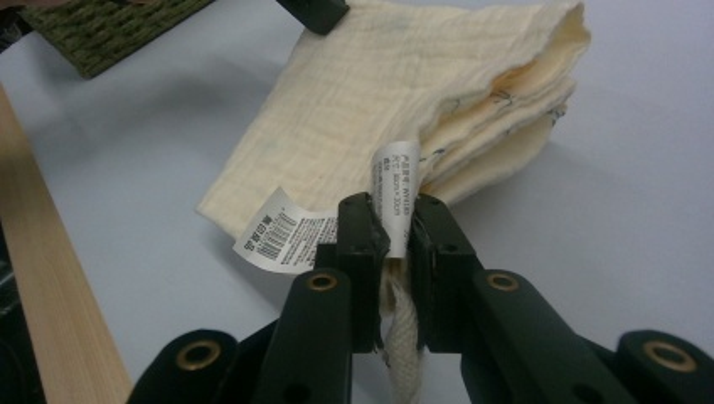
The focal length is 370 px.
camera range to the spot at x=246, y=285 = 18.5 cm.
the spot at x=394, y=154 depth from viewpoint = 10.3 cm.
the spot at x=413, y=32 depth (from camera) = 17.2 cm.
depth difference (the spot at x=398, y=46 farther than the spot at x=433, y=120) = 5.2 cm.
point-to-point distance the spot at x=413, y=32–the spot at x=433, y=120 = 7.3 cm.
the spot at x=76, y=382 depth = 18.3 cm.
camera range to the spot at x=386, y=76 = 17.0 cm.
